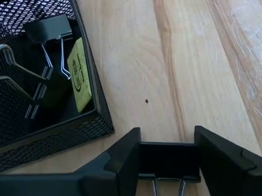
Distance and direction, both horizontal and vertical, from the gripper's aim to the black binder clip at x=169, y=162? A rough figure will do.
0.00 metres right, 0.01 metres down.
